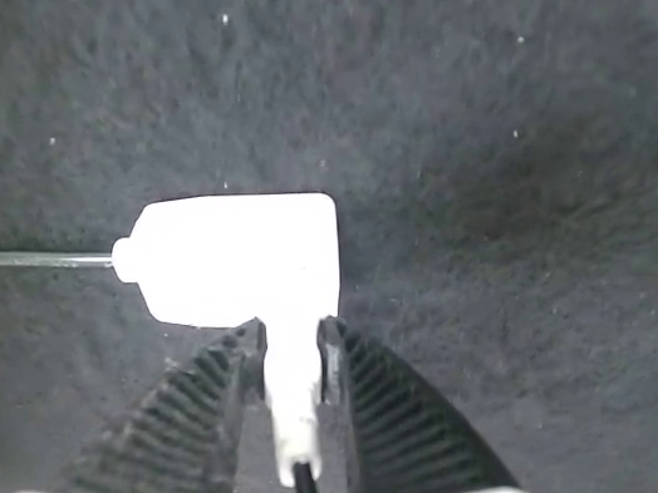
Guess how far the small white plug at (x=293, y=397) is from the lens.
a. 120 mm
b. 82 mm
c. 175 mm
a
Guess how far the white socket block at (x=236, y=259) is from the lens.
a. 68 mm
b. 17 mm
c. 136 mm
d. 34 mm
c
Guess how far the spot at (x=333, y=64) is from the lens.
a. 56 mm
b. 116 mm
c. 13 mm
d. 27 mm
b
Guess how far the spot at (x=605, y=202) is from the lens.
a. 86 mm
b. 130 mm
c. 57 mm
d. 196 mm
b
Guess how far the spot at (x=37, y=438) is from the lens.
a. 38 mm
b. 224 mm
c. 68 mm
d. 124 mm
b
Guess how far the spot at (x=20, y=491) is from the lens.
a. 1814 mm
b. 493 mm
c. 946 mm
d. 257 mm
d
